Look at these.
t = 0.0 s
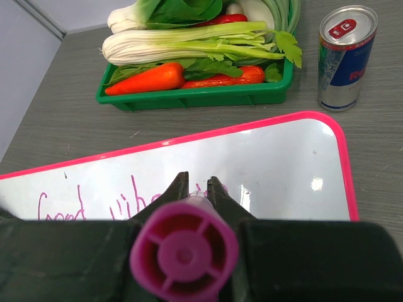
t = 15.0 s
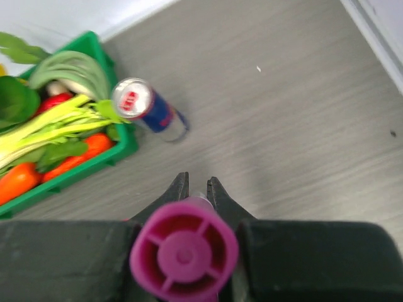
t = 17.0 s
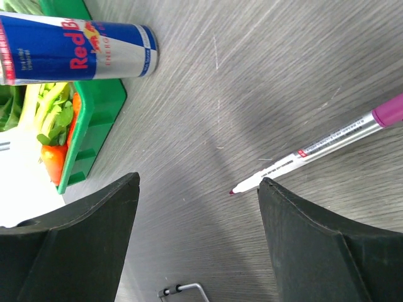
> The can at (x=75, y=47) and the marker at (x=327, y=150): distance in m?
About 0.203 m.
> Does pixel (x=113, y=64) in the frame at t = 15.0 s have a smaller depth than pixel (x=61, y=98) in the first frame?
Yes.
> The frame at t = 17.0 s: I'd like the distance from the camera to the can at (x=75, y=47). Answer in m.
About 0.198 m.
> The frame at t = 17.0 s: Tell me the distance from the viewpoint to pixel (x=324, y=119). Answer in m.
About 0.151 m.
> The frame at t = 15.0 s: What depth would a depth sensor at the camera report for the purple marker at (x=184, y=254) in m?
About 0.046 m.
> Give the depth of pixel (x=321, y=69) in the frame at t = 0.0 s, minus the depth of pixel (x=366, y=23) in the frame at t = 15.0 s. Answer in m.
-0.067 m.
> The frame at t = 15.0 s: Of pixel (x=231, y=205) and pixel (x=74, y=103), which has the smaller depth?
Pixel (x=231, y=205).
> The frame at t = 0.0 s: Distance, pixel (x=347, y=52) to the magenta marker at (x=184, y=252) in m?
About 0.277 m.
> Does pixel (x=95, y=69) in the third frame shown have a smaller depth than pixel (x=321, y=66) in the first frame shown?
Yes.
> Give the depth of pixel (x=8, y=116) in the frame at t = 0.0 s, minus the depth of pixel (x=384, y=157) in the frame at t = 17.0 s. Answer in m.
0.573 m.
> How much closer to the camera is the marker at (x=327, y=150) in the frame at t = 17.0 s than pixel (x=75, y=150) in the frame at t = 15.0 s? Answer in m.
0.252 m.
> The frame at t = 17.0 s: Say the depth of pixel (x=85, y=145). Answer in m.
About 0.388 m.
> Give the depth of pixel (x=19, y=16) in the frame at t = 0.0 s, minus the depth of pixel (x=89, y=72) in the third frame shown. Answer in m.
0.499 m.
